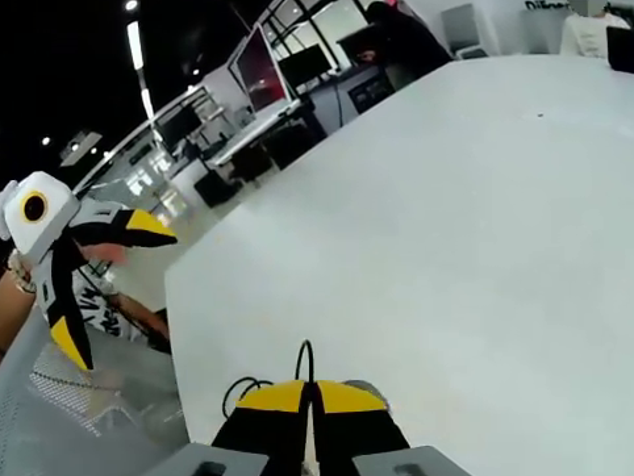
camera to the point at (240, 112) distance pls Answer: The camera is separated from the point at (240, 112) by 16.1 feet.
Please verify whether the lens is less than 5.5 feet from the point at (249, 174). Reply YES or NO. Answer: NO
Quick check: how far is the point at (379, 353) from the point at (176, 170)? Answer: The actual distance between the point at (379, 353) and the point at (176, 170) is close to 12.8 feet.
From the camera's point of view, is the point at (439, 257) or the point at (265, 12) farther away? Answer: Seen from the camera, of the point at (265, 12) and the point at (439, 257) the further one is the point at (265, 12).
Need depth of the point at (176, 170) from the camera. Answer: The point at (176, 170) lies at roughly 11.2 feet from the camera.
